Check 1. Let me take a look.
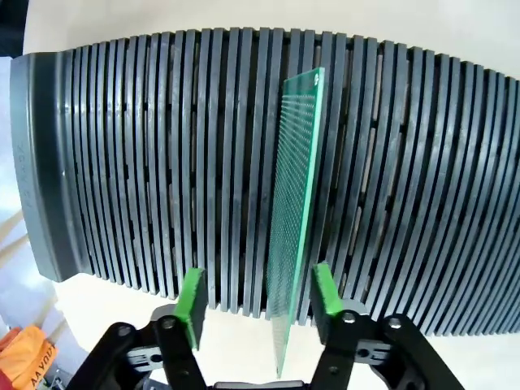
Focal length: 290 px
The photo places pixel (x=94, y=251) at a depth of 7.9 inches.
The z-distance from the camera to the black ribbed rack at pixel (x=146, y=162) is 6.7 inches.
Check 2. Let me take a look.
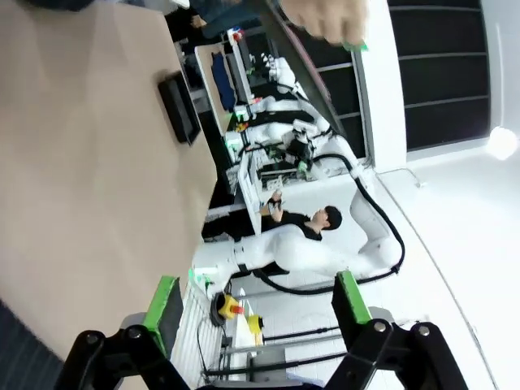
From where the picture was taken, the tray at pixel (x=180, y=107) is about 28.8 inches away.
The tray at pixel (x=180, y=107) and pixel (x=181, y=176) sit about 7.5 inches from each other.
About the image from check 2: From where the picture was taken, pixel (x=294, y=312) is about 118.1 inches away.
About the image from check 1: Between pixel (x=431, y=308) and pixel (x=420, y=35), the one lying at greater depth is pixel (x=431, y=308).
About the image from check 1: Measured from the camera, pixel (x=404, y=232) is 6.0 inches away.
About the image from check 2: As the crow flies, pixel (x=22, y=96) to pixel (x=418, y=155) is 221.1 inches.
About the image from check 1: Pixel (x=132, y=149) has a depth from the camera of 6.6 inches.
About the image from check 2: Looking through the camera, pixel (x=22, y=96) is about 9.3 inches away.
